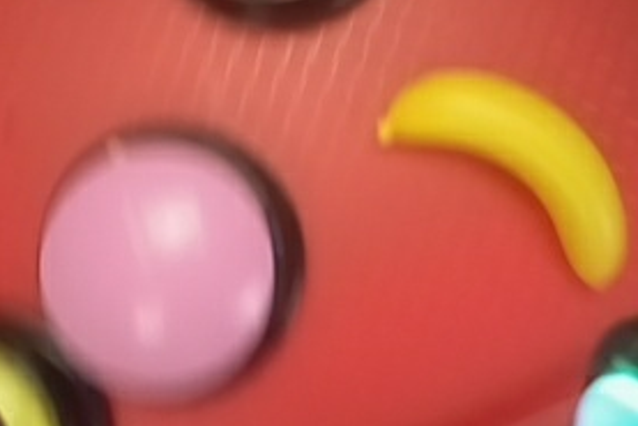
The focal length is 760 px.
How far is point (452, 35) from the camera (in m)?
0.26
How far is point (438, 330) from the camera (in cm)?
25.7
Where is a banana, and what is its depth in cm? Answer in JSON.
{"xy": [480, 113], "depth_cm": 24.4}
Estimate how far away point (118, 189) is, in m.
0.24
